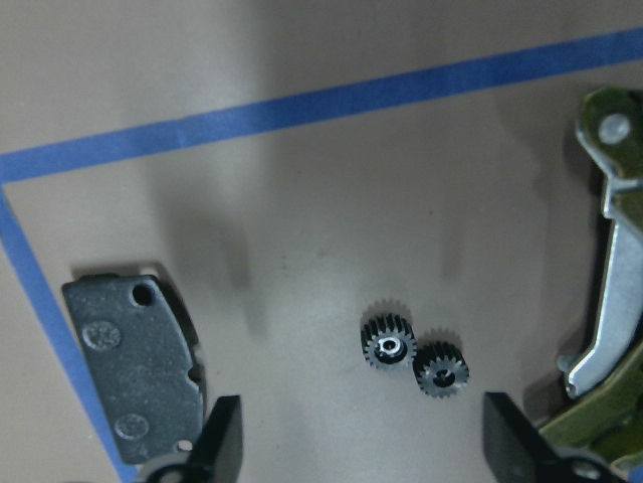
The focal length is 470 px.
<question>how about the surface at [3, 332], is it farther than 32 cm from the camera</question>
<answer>no</answer>
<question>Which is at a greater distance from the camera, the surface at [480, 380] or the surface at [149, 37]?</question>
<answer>surface at [480, 380]</answer>
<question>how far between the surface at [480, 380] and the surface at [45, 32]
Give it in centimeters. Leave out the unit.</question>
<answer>20.8</answer>
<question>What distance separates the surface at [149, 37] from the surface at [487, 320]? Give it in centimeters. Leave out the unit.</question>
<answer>16.2</answer>
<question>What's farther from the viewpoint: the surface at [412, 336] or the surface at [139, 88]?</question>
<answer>surface at [412, 336]</answer>
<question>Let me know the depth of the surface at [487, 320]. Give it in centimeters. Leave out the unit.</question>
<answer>19.2</answer>
